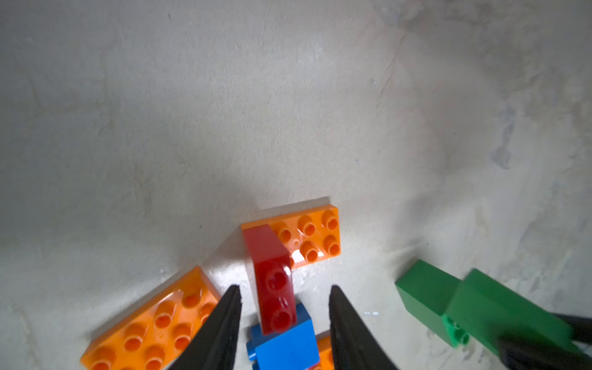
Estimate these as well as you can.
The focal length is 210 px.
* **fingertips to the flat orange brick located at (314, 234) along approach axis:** 0.038 m
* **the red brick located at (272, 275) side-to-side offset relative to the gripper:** left: 0.005 m
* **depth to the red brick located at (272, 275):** 0.080 m
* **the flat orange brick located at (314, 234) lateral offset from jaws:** right: 0.017 m
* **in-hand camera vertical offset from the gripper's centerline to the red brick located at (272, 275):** up: 0.021 m
